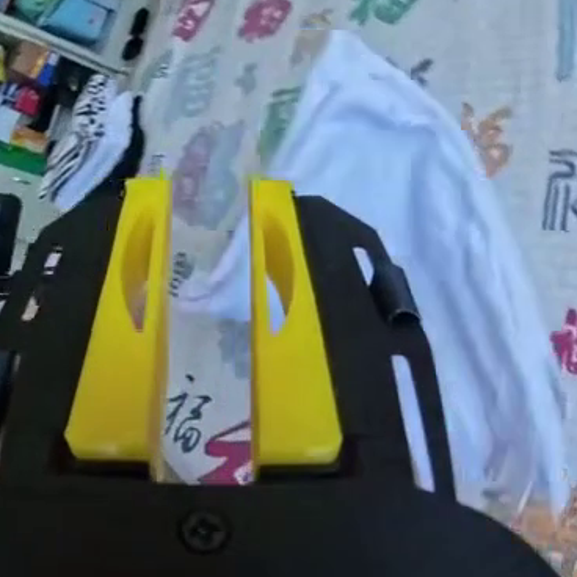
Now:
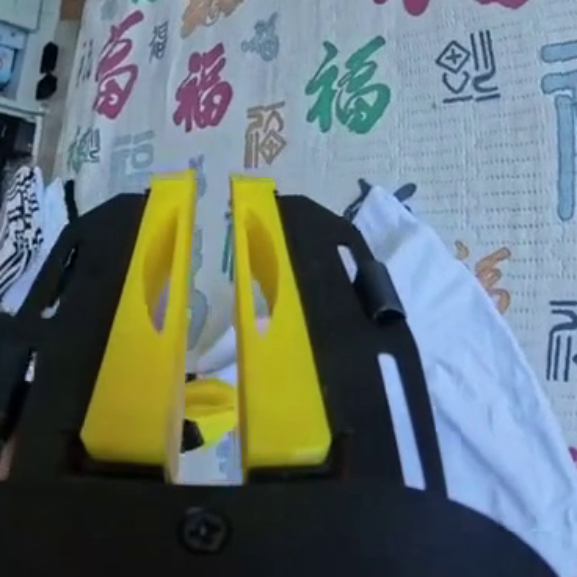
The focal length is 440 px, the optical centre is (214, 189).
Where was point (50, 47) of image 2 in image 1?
[142, 12]
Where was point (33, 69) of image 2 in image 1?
[123, 31]
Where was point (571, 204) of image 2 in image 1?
[569, 66]
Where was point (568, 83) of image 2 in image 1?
out of view
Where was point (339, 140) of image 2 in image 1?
[372, 31]
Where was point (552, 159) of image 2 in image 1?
[554, 31]
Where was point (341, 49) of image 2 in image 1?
out of view
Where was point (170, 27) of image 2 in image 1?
out of view
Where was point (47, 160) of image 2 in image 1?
hidden
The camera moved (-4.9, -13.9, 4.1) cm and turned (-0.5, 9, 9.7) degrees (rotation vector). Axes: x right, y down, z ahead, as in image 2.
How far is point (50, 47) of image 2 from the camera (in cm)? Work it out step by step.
Match in image 1: (142, 12)
Lens distortion: too large to triangulate
Estimated depth ~ 213.9 cm
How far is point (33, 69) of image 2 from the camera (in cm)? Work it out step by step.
Match in image 1: (123, 31)
Lens distortion: too large to triangulate
Estimated depth ~ 218.1 cm
